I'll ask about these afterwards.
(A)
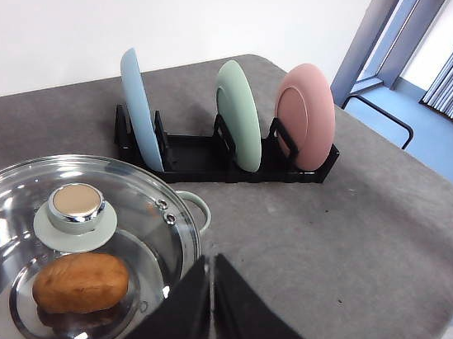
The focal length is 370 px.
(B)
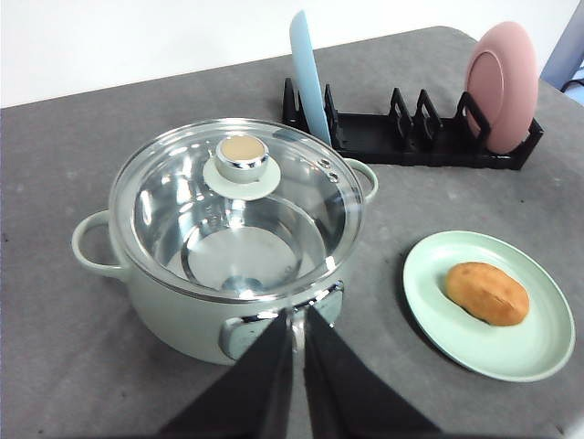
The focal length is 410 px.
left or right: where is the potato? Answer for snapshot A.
Left

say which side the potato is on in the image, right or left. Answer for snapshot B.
Right

